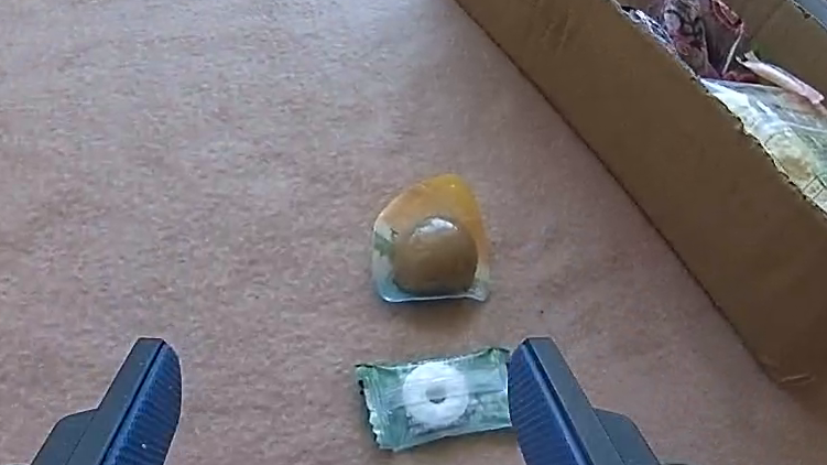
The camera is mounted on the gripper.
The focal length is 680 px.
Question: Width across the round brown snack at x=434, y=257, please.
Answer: 2.6 centimeters

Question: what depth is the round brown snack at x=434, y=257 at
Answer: 19.7 centimeters

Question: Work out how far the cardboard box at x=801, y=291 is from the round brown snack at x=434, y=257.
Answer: 12.7 centimeters

